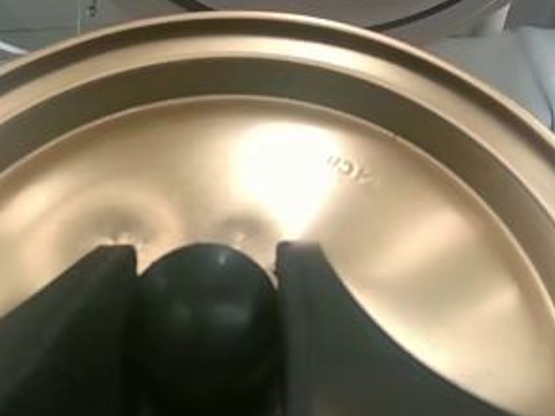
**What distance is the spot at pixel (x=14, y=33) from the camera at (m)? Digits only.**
2.057

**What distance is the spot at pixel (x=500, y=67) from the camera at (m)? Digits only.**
1.830

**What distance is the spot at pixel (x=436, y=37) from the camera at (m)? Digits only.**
1.294

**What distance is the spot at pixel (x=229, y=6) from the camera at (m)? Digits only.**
1.188

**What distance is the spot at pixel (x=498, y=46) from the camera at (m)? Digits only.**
1.862

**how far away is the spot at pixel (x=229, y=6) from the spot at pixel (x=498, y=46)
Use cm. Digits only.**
94.3

